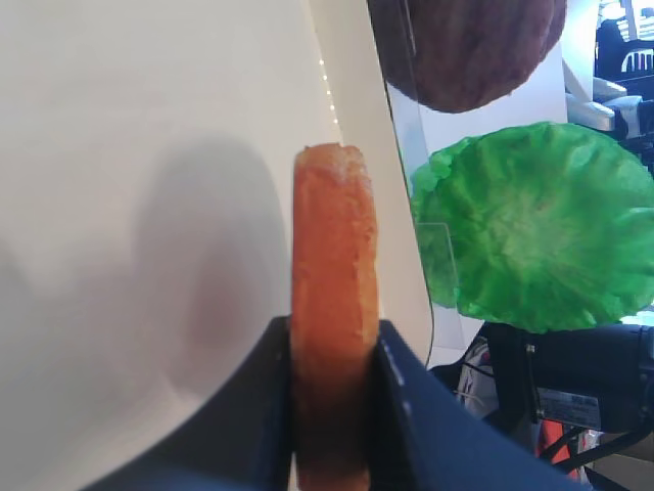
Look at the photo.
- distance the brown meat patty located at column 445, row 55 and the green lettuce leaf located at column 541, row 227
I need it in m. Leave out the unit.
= 0.105
